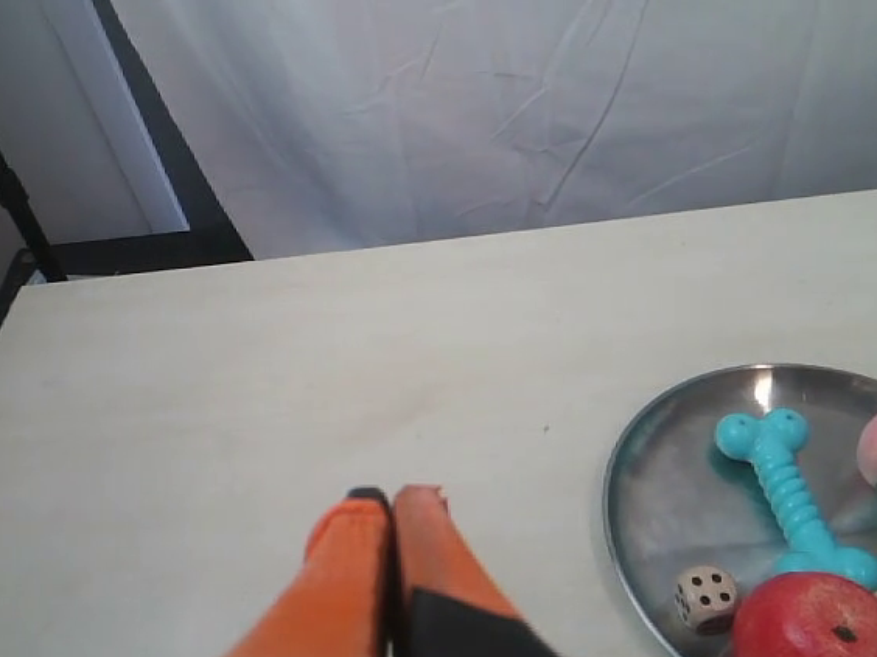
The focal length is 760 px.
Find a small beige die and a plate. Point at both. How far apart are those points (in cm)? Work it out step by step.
Small beige die: pixel (705, 589), depth ≈ 44.5 cm
Plate: pixel (684, 505), depth ≈ 51.5 cm
Gap in the image plane ≈ 3.7 cm
Depth gap = 51.5 − 44.5 = 7.0 cm
Total distance = √(gap in the image plane² + depth gap²) = √(3.7² + 7.0²) = 7.9 cm
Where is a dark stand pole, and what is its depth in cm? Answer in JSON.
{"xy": [0, 182], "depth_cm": 80.9}
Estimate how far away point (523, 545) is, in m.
0.514
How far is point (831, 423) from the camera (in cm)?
53.9
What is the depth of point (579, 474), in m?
0.545
